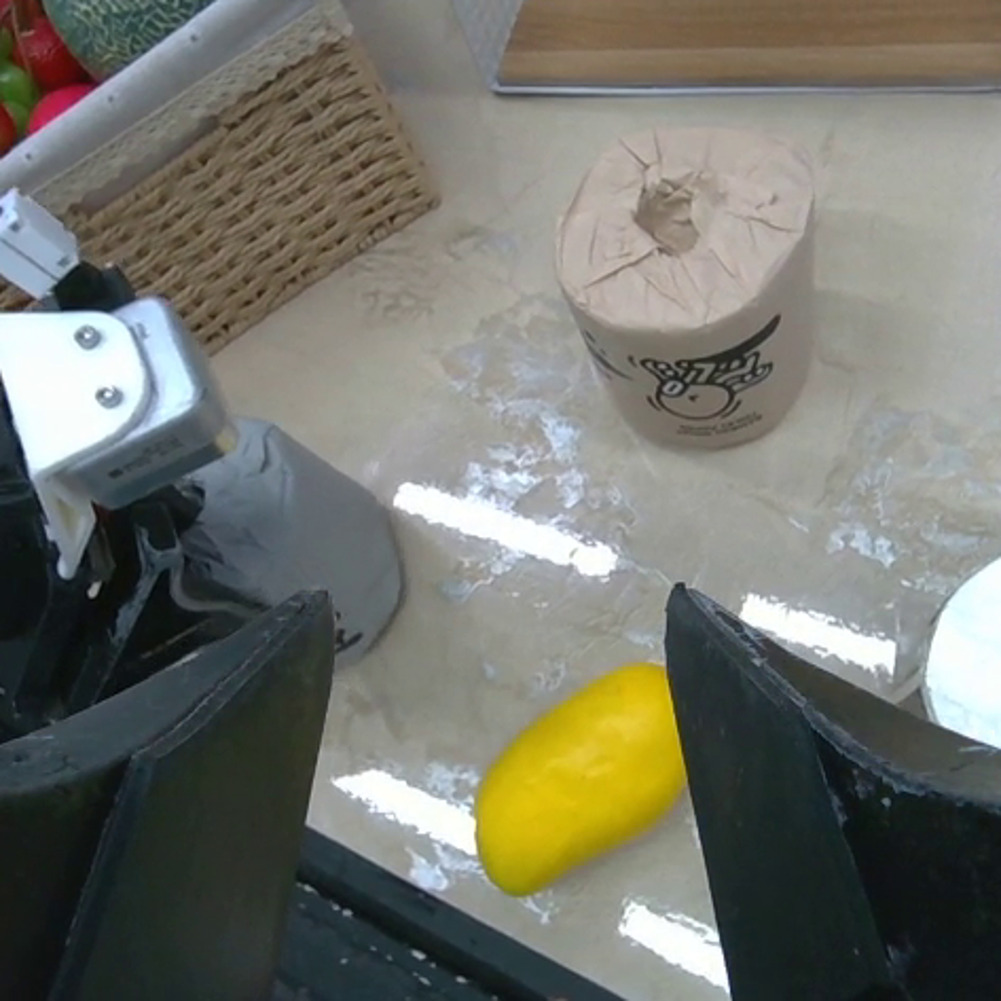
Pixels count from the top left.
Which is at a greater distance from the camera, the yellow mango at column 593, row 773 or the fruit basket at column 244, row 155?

The fruit basket.

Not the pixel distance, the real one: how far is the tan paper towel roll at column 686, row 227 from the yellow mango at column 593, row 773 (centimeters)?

Around 22.3 cm.

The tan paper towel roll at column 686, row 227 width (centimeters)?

Around 10.2 cm.

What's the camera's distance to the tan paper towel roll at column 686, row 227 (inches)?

Around 13.1 in.

